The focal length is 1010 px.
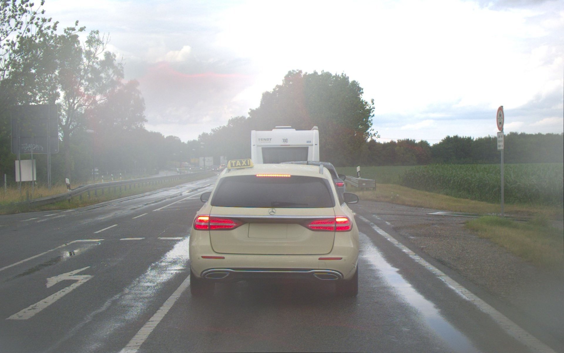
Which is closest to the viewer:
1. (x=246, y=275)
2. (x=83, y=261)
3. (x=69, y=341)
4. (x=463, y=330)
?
(x=69, y=341)

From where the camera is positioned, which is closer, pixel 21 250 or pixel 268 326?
pixel 268 326

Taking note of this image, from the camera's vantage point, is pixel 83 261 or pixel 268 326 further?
pixel 83 261

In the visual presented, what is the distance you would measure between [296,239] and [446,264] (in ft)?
18.4

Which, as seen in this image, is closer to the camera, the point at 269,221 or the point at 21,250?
the point at 269,221

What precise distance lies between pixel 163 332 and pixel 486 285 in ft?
17.9

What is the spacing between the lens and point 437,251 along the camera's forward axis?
696 inches

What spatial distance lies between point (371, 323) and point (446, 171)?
185 feet

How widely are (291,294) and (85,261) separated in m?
6.11

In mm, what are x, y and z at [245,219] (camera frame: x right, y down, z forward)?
(-345, 464, 10016)

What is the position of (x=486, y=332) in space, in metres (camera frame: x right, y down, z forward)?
(1.83, 1.41, 8.93)

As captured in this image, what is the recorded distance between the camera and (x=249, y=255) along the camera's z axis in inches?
395

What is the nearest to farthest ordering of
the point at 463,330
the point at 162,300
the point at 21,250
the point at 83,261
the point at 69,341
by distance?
the point at 69,341, the point at 463,330, the point at 162,300, the point at 83,261, the point at 21,250

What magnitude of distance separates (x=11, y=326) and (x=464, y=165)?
198 feet

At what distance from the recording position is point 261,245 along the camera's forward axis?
1000 centimetres

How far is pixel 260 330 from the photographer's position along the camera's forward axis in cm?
955

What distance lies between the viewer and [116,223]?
2548 centimetres

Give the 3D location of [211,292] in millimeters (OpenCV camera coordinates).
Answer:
(-681, 1180, 9978)

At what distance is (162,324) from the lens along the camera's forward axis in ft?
30.4

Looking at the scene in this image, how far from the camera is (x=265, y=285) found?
10.1m

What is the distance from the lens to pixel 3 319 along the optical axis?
973 centimetres

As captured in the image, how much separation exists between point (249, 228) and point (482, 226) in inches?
569

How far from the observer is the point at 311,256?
10002mm
